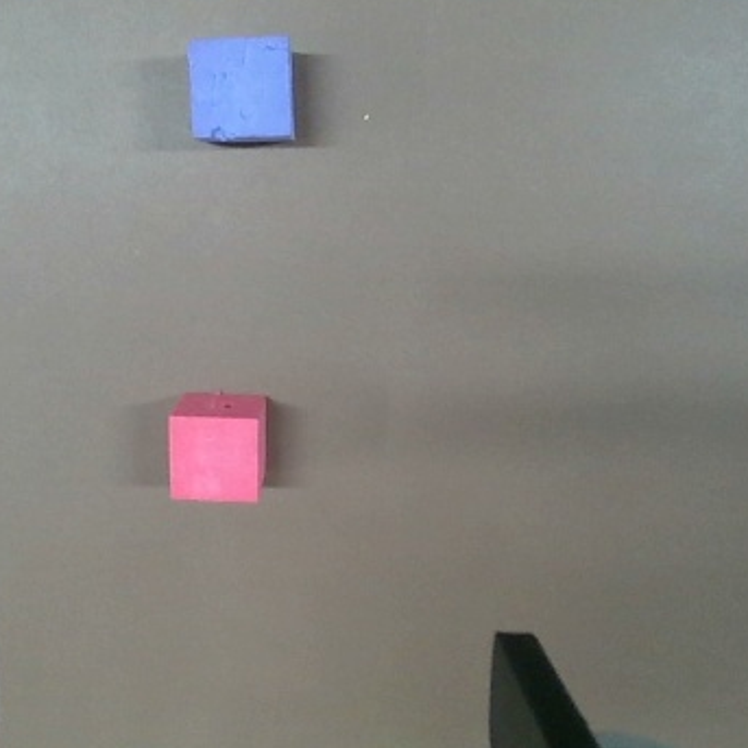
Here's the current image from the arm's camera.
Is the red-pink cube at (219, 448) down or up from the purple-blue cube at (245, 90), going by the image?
down
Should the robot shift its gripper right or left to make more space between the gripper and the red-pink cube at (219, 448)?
right
